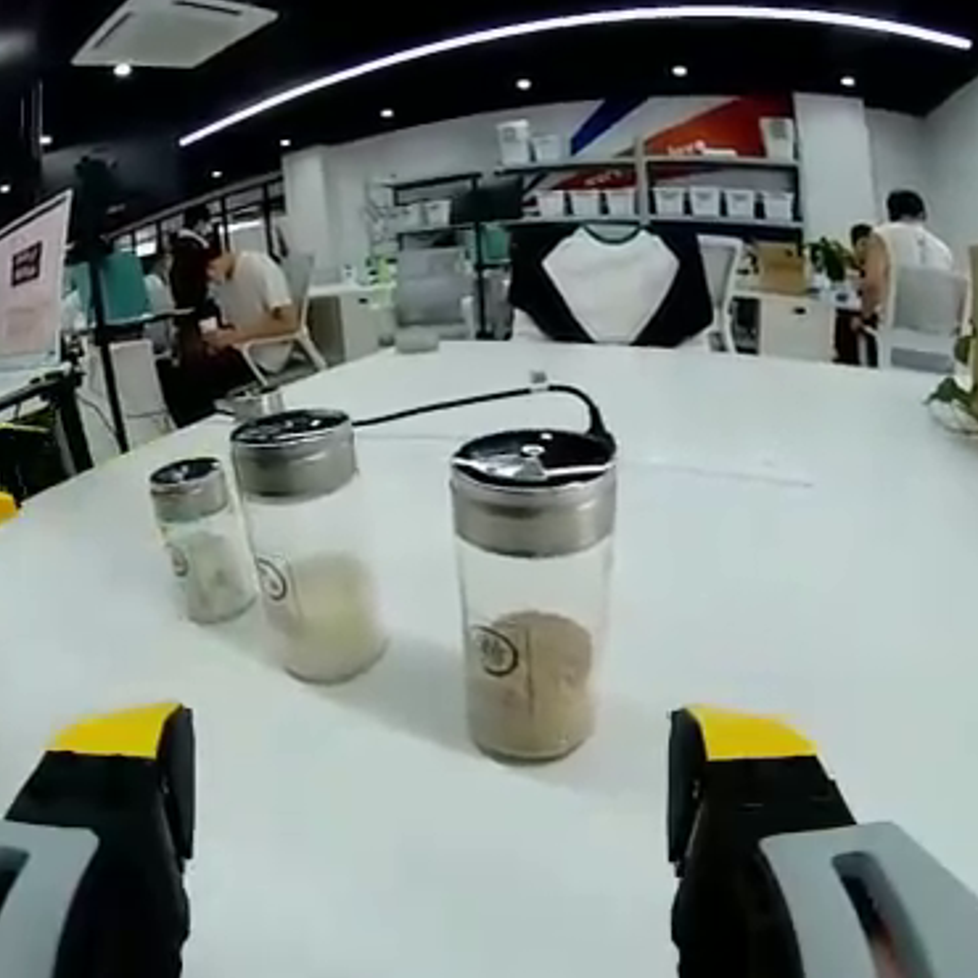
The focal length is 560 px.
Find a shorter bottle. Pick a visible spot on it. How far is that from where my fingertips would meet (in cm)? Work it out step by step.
Where the fingertips would meet: pixel (476, 693), depth ~ 12.8 cm
Shorter bottle: pixel (297, 471), depth ~ 21.4 cm
Ahead = object depth - fingertip depth = 21.4 - 12.8 = 8.6 cm
Right of the fingertips ~ -6.3 cm
Down from the fingertips ~ -5.3 cm
Straight-line distance = sqrt(ahead**2 + right**2 + down**2) = sqrt(8.6**2 + (-6.3)**2 + (-5.3)**2) = 11.9 cm
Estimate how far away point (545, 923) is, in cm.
12.8
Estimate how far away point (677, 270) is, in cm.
111.8
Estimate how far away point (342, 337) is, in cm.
335.5
